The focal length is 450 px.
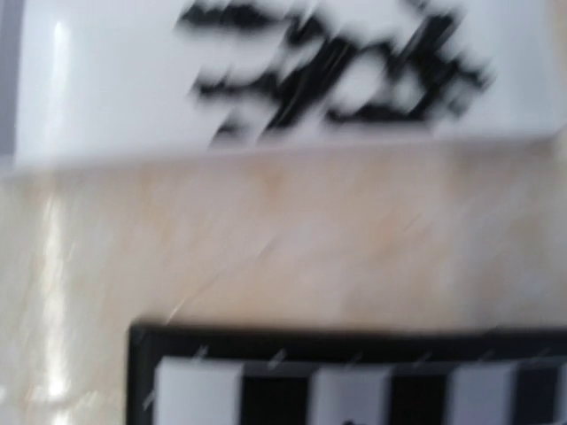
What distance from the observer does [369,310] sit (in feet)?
0.673

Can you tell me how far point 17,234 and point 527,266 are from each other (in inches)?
9.91

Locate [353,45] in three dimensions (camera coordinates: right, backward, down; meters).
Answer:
(0.037, -0.213, -0.082)

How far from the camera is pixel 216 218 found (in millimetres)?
201

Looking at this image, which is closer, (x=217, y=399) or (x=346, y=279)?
(x=217, y=399)

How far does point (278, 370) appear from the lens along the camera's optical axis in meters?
0.182

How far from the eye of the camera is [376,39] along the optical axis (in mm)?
215

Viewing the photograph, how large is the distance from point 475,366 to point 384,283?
57 millimetres

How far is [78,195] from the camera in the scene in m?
0.195

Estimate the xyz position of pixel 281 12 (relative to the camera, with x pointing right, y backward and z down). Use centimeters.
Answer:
(0.1, -21.1, -9.8)

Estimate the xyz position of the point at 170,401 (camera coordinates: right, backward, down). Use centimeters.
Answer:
(-4.5, -17.6, 7.8)

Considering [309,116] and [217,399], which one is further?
[309,116]

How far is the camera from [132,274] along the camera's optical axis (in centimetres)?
19.5

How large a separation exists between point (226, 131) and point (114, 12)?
8.3 cm

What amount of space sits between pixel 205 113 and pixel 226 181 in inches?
1.29

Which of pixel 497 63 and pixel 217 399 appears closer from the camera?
pixel 217 399

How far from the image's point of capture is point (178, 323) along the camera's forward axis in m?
0.195

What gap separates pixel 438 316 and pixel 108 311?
0.505 feet

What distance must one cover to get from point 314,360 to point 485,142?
13.9cm

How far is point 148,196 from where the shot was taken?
19.8cm

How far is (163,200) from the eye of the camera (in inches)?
7.82
